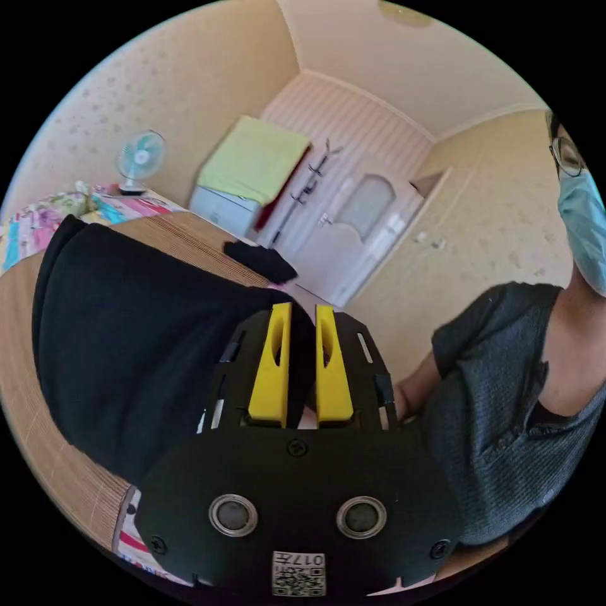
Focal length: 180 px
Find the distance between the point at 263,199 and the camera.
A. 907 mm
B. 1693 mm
B. 1693 mm

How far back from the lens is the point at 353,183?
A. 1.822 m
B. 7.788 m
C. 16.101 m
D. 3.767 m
A. 1.822 m

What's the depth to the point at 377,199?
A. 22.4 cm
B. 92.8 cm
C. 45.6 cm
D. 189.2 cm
D. 189.2 cm

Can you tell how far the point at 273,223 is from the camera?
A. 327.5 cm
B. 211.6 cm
B. 211.6 cm

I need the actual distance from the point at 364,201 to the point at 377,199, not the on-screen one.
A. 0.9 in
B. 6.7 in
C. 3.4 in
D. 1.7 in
B. 6.7 in

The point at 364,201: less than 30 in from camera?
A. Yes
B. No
B. No

